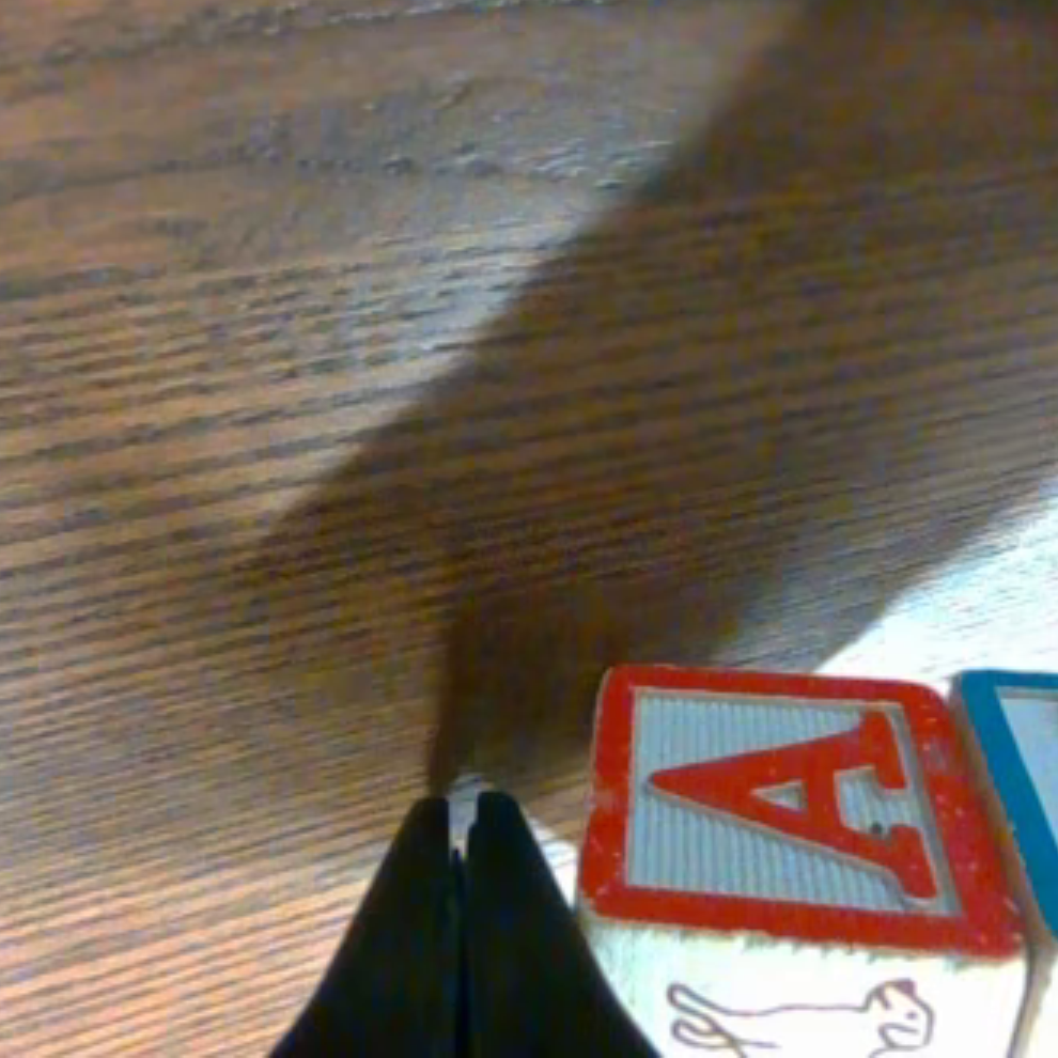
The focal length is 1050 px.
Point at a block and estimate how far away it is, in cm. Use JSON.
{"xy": [790, 908], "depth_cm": 7.1}
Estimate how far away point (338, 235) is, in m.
0.069
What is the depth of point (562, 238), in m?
0.075
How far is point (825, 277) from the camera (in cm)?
8.4
